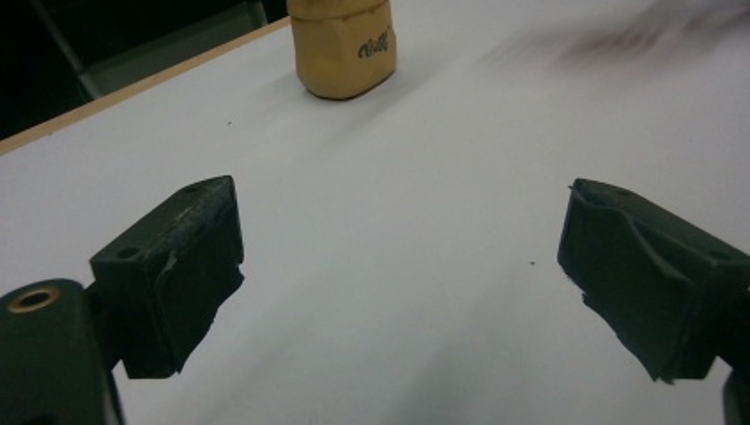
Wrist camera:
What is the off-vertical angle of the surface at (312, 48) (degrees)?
6

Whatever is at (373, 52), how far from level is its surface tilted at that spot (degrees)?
89

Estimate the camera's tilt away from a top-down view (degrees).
47

